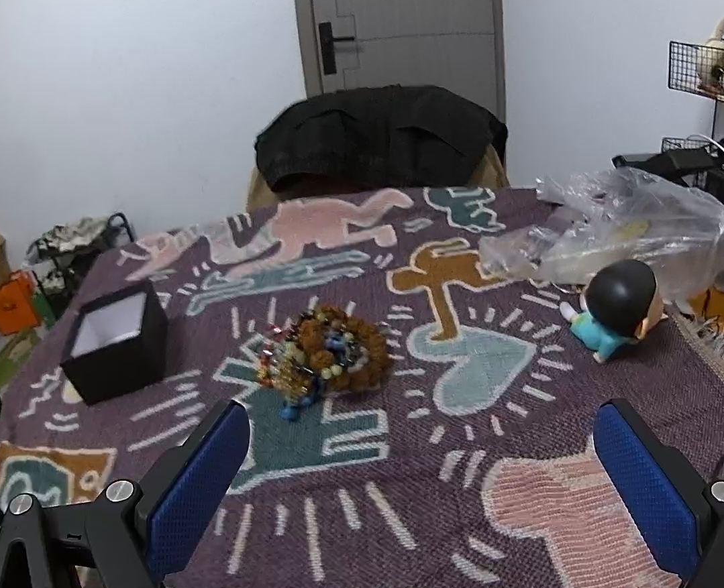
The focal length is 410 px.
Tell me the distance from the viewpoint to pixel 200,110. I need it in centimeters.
161.3 centimeters
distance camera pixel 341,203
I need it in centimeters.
60.2 centimeters
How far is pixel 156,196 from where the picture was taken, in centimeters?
180.3 centimeters
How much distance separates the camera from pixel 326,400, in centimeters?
33.1 centimeters
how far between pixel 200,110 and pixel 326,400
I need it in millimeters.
1712 millimeters
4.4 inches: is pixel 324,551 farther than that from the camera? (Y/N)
Y
